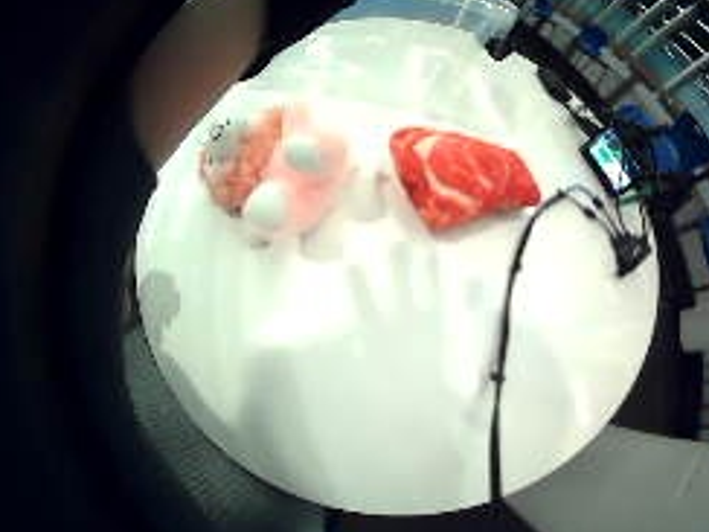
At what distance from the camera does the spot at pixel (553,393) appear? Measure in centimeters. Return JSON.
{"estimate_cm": 15.8}
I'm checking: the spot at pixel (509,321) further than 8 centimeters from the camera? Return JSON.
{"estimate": true}
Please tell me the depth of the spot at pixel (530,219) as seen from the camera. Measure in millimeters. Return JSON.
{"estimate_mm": 214}
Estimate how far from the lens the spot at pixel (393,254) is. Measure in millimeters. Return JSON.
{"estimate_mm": 213}
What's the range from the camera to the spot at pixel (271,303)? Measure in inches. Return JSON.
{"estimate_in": 8.1}
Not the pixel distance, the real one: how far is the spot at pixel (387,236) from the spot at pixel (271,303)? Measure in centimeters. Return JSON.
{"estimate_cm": 12.1}
